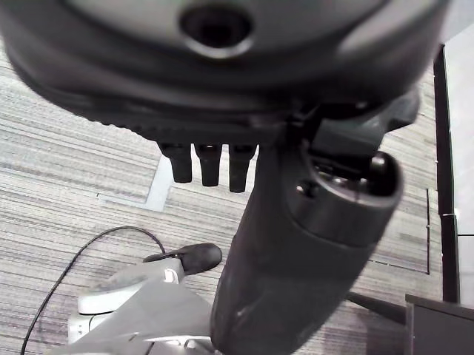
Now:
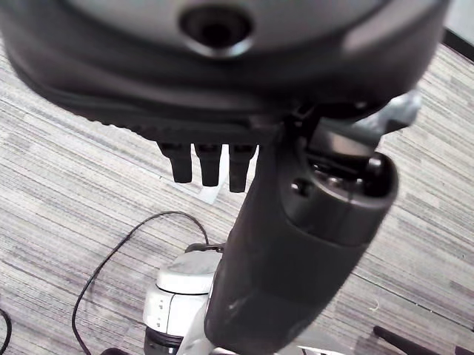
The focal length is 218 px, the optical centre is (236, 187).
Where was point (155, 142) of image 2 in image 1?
moved
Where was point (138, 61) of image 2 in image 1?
on the gripper
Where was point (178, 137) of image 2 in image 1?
on the gripper
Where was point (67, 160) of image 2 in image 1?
hidden
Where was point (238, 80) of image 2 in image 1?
on the gripper
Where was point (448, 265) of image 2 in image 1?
out of view
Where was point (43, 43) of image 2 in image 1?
on the gripper
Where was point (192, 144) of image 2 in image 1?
on the gripper
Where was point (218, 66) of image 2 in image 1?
on the gripper
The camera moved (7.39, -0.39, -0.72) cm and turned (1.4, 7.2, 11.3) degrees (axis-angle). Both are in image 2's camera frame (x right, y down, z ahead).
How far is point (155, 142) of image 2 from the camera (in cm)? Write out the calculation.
In image 1: it moved, so can't triangulate
Depth by eye ≈ 5.8 cm
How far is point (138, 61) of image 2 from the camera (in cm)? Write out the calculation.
In image 1: it moves with the camera, so can't triangulate
Depth by eye ≈ 4.2 cm
